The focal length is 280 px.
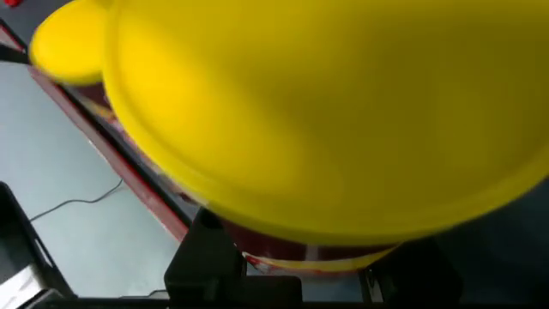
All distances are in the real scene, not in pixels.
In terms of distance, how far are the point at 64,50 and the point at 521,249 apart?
0.40 meters

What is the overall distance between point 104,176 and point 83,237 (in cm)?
29.6

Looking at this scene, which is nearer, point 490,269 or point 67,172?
point 490,269

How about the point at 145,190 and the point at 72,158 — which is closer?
the point at 145,190

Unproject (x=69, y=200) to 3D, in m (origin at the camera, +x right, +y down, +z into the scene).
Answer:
(-1.006, 0.232, 1.401)

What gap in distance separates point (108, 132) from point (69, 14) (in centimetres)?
25.5

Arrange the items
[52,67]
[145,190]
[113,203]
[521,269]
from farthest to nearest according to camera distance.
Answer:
1. [113,203]
2. [145,190]
3. [521,269]
4. [52,67]

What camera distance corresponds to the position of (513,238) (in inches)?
11.15

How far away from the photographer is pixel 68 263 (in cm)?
128.9

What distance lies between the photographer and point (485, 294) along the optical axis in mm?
265

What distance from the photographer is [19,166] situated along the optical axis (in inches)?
57.57

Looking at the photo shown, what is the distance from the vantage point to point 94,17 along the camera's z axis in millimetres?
155

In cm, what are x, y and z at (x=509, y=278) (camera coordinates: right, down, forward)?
(22.1, 11.7, 26.8)

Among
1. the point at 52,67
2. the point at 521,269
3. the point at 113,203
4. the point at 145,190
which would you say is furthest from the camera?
the point at 113,203

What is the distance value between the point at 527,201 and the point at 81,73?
1.315ft

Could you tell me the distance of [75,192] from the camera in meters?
1.41

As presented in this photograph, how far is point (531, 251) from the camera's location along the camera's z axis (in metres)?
0.28

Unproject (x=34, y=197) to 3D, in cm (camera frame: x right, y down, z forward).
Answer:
(-118.6, 22.1, 141.8)

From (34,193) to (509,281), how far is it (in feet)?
6.00

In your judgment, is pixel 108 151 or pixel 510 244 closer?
pixel 510 244

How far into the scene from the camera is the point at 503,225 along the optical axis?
0.951ft

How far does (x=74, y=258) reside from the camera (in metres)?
1.29

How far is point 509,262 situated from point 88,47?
38.0cm
